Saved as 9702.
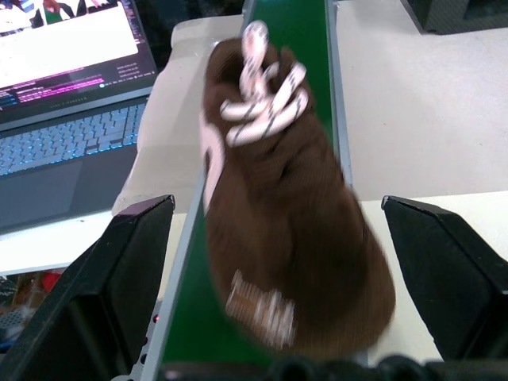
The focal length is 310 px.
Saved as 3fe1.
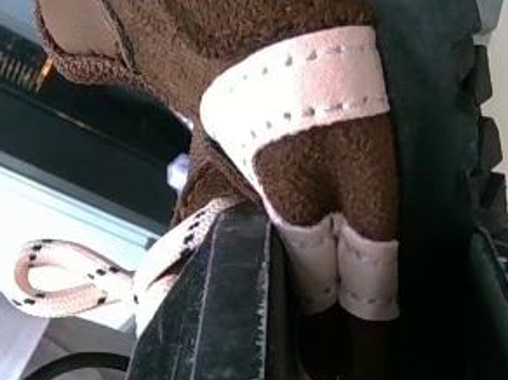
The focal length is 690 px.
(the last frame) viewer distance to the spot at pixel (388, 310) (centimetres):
8
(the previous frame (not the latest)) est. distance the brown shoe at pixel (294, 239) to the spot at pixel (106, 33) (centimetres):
45
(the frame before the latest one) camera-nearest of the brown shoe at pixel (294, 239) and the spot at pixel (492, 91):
brown shoe at pixel (294, 239)
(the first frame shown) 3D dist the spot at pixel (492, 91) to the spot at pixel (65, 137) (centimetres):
53
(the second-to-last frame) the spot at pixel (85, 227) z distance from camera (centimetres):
36
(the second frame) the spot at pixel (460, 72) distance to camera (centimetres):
8
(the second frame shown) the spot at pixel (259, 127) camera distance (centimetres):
8
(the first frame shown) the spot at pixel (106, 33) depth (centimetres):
44
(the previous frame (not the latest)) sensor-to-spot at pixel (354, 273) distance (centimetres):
12
